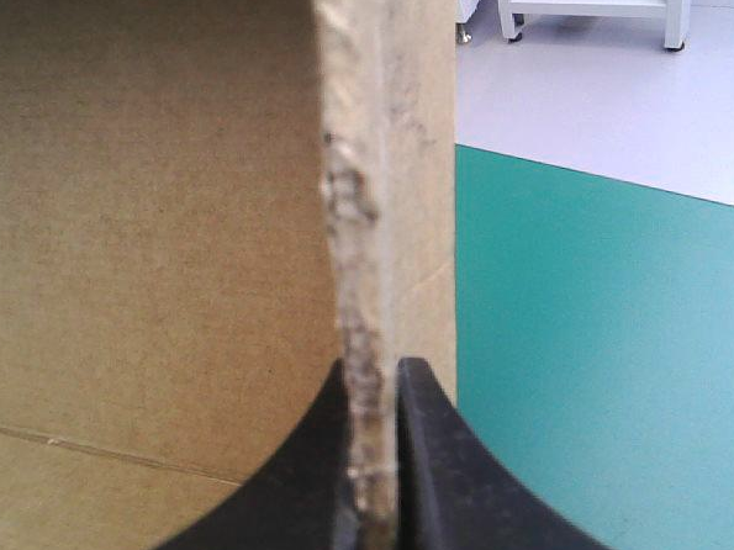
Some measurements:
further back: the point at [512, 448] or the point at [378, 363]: point at [512, 448]
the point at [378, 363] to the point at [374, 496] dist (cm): 2
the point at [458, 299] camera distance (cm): 59
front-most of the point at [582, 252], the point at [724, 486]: point at [724, 486]
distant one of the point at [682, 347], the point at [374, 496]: point at [682, 347]
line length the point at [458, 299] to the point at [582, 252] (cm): 13
